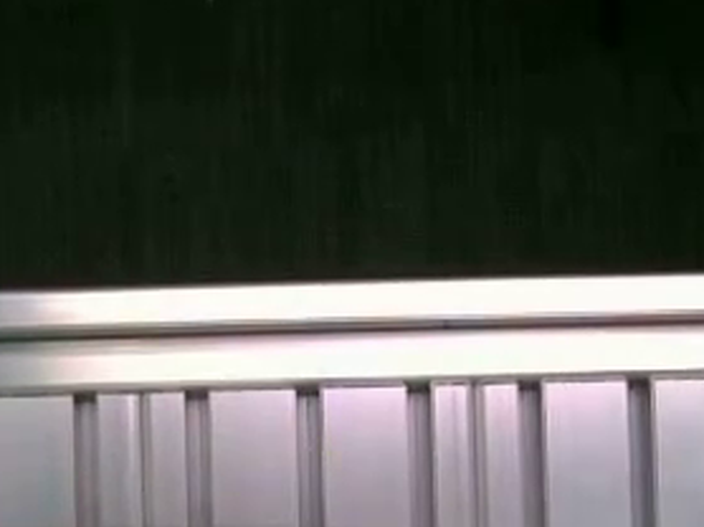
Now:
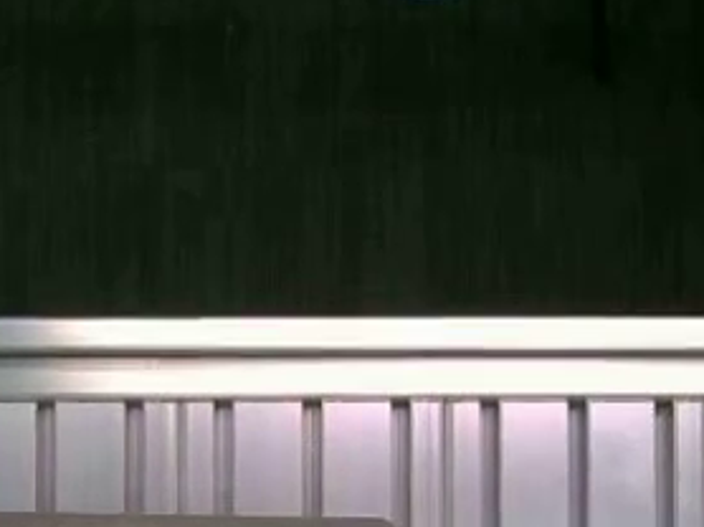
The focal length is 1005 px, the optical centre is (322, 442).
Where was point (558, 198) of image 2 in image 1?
[568, 173]
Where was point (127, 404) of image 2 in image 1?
[76, 397]
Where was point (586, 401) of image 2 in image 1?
[649, 379]
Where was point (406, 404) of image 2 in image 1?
[425, 389]
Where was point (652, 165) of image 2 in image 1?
[668, 135]
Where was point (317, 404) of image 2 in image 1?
[314, 391]
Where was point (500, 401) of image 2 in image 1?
[542, 382]
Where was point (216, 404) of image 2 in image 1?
[187, 394]
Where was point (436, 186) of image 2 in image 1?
[438, 163]
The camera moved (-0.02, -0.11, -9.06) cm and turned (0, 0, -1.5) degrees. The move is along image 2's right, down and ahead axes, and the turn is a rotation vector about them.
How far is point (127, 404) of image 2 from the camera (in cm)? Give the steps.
Same point in image 1: (76, 397)
Lens distortion: small
Without the rotation = (76, 397) rotated by (0, 0, 1.5) degrees = (77, 391)
Disparity in x = 77 - 127 = -50 px
Pixels from centre = 77 - 322 = -245 px
Depth = (focal length * move right - pixels from centre * move ahead) / disparity = (1005 * (-0.02) - (-245) * (-9.06)) / (-50) = (-20.1 - 2219.7) / (-50) = -2239.8 / (-50) = 44.8 cm
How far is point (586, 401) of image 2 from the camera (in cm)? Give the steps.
Same point in image 1: (649, 379)
Lens distortion: small
Without the rotation = (649, 379) rotated by (0, 0, 1.5) degrees = (651, 388)
Disparity in x = 651 - 586 = 65 px
Pixels from centre = 651 - 322 = 329 px
Depth = (focal length * move right - pixels from centre * move ahead) / disparity = (1005 * (-0.02) - 329 * (-9.06)) / 65 = (-20.1 - (-2980.74)) / 65 = 2960.64 / 65 = 45.5 cm
